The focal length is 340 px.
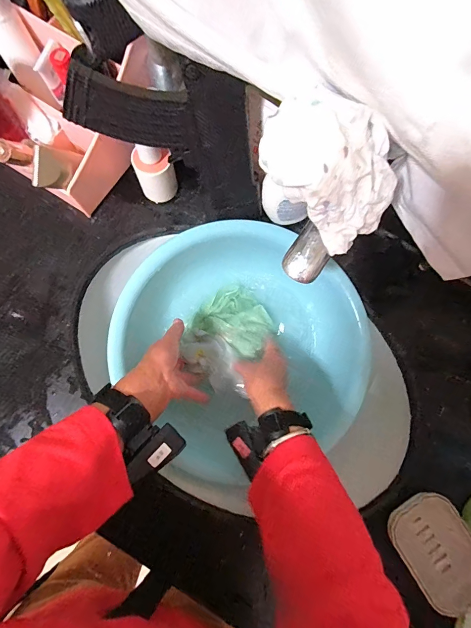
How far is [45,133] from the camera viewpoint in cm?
43.7

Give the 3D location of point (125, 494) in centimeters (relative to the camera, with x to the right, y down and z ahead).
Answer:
(-10.5, 17.2, 32.0)

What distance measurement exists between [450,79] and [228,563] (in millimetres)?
501

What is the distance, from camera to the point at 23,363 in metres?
0.439

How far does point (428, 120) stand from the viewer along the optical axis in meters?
0.242

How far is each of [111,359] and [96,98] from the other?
0.294 meters

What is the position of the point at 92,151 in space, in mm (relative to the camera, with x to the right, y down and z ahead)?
(-175, -199, 410)

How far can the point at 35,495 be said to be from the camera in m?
0.262

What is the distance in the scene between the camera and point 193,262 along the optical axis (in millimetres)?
509

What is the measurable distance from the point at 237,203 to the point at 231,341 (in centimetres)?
20.6

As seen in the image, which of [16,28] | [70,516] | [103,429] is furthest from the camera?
[16,28]

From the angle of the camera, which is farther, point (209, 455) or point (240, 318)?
point (240, 318)

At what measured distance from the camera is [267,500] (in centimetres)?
34.2

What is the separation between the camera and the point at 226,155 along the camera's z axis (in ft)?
1.269

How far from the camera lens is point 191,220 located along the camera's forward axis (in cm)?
48.6

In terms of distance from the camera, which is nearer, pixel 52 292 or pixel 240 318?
pixel 52 292

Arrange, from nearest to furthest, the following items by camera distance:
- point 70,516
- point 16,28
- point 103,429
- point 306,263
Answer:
point 70,516 < point 103,429 < point 306,263 < point 16,28

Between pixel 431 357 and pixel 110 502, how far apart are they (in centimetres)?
42.2

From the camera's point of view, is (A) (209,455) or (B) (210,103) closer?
(B) (210,103)

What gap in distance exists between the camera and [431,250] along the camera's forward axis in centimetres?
39.4

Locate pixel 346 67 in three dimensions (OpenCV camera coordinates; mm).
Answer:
(83, -184, 250)

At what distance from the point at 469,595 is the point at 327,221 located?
0.447 meters

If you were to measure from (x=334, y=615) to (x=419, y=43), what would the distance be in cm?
38.6
